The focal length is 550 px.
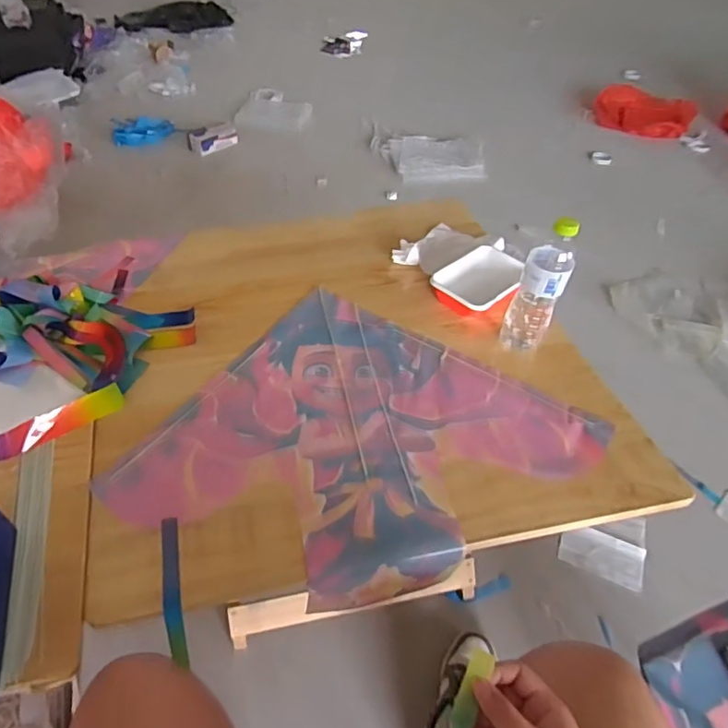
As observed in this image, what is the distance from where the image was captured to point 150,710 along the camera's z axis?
1.728 ft

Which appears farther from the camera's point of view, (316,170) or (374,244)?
(316,170)

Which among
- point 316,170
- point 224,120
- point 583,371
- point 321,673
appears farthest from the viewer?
point 224,120

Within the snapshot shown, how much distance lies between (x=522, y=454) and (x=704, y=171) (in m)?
1.856

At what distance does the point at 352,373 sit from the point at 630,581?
787 mm

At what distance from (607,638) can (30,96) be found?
2824 millimetres

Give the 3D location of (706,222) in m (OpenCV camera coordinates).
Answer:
(1.095, -0.466, 1.960)

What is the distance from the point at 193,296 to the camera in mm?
961

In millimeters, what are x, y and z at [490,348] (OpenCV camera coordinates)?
(203, -28, 957)

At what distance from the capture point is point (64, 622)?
1.912 feet

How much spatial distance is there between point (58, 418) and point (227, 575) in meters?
0.331

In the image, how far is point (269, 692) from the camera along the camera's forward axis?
99.3 cm

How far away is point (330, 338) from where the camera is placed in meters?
0.913

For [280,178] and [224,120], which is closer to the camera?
[280,178]

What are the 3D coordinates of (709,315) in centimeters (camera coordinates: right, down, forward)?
(94.6, -14.1, 168.7)

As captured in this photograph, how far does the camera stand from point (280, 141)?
2365 millimetres

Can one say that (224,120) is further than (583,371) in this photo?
Yes

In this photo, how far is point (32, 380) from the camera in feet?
2.624

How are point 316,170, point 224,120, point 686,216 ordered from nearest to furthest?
point 686,216 → point 316,170 → point 224,120

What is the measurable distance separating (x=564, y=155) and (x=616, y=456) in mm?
1883

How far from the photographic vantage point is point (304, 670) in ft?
3.287

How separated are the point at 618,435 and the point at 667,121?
202.9 cm

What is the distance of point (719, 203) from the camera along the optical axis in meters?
2.006
